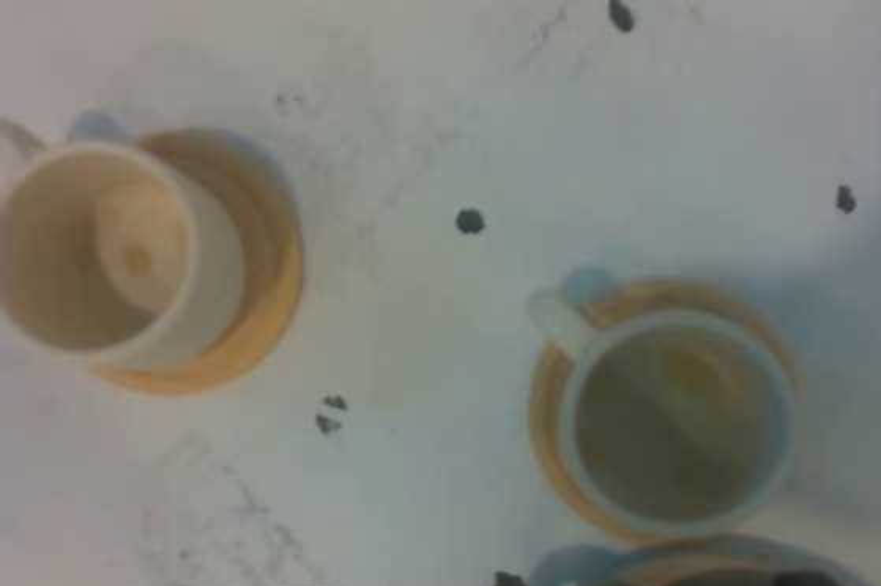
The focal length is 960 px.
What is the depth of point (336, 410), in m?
0.269
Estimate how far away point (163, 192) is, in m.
0.263
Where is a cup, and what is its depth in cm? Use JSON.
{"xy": [123, 259], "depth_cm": 26.8}
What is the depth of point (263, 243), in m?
0.266
